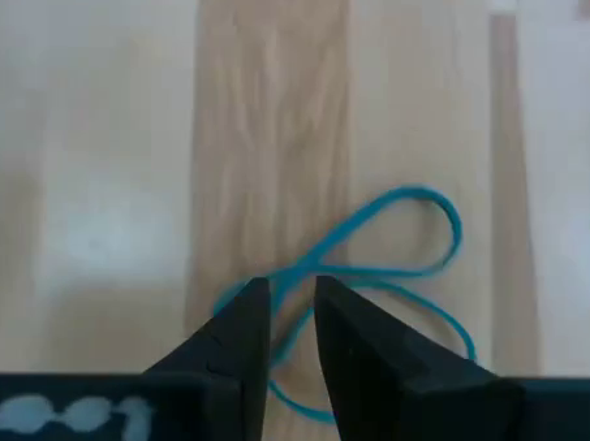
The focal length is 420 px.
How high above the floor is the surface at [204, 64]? Approximately 0.0 inches.
